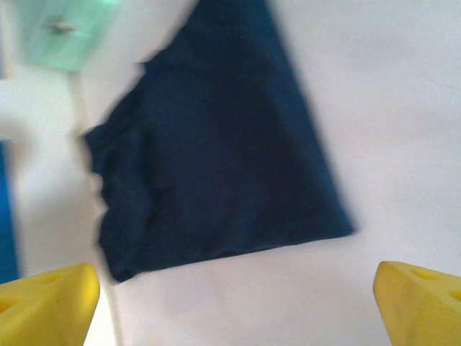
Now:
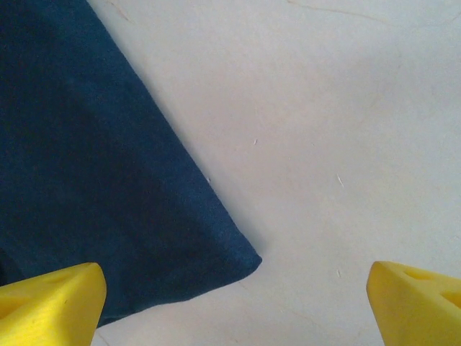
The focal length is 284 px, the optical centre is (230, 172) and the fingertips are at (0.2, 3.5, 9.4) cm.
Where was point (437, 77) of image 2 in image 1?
out of view
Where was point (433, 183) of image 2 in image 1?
out of view
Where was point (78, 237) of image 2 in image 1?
[232, 187]
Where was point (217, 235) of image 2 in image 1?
[333, 204]
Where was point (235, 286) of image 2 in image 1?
[334, 243]
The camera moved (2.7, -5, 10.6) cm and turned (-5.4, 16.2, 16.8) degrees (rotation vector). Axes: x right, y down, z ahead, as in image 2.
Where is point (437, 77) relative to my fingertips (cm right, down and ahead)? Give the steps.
Same point in image 1: out of view, so can't triangulate
Estimated depth ~ 10.7 cm
Right of the camera = (x - centre x) * depth / focal length = (437 - 230) * 10.7 / 284 = 7.8 cm
Down from the camera = (y - centre y) * depth / focal length = (77 - 172) * 10.7 / 284 = -3.6 cm
Offset = (right, down, depth) - fingertips = (7.8, -3.6, 10.7) - (0.2, 3.5, 9.4) = (7.6, -7.1, 1.3) cm
Between the fingers? no
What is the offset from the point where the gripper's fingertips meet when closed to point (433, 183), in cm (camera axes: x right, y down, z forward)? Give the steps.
Same point in image 1: out of view, so can't triangulate
Estimated depth ~ 11.7 cm
Right of the camera = (x - centre x) * depth / focal length = (433 - 230) * 11.7 / 284 = 8.4 cm
Down from the camera = (y - centre y) * depth / focal length = (183 - 172) * 11.7 / 284 = 0.5 cm
Offset = (right, down, depth) - fingertips = (8.4, 0.5, 11.7) - (0.2, 3.5, 9.4) = (8.2, -3.0, 2.3) cm
Between the fingers? no
